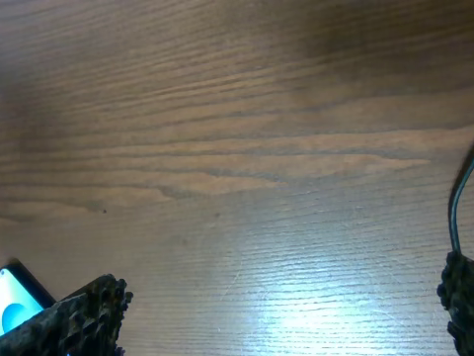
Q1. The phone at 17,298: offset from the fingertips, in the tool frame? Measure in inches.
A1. Left 9.5 in, then down 6.3 in, then forward 6.1 in

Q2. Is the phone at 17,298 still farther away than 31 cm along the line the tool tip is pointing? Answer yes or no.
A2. No

